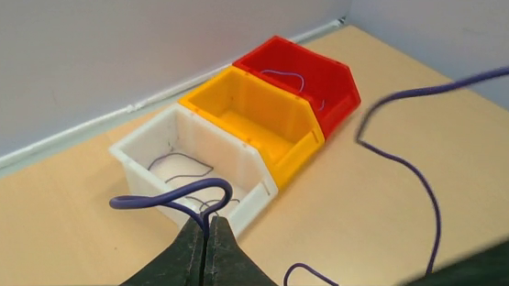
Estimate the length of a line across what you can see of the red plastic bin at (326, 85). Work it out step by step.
True size: about 18.2 cm
Edges: (263, 44), (350, 113)
Size in pixels = sqrt((350 - 263)^2 + (113 - 44)^2) = 111 px
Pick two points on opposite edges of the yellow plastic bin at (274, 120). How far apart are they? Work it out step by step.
True size: about 18.5 cm
Edges: (215, 77), (308, 158)
Size in pixels = sqrt((308 - 215)^2 + (158 - 77)^2) = 123 px
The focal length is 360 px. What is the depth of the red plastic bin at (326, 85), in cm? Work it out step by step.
Depth = focal length * true size / size in pixels = 360 * 18.2 / 111 = 59.0 cm
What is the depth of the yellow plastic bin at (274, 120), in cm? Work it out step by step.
Depth = focal length * true size / size in pixels = 360 * 18.5 / 123 = 54.1 cm
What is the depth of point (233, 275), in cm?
8.4
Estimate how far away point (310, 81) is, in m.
0.61
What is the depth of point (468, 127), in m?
0.60
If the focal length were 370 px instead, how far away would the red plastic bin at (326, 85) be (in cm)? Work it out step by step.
Depth = focal length * true size / size in pixels = 370 * 18.2 / 111 = 60.7 cm
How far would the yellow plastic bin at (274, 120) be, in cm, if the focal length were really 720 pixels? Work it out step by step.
Depth = focal length * true size / size in pixels = 720 * 18.5 / 123 = 108.3 cm
